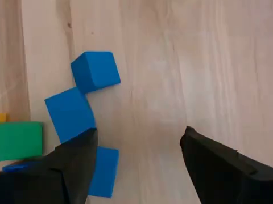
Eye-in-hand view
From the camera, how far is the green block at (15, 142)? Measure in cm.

It's roughly 13.7cm from the lens.

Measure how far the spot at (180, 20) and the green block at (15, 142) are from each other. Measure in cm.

Roughly 17.4cm.

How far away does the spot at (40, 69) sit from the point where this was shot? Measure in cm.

I'd estimate 16.3cm.

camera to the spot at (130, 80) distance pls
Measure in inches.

Looks like 6.5in.

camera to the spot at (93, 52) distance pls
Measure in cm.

About 14.5cm from the camera.

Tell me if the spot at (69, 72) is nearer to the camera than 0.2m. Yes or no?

yes

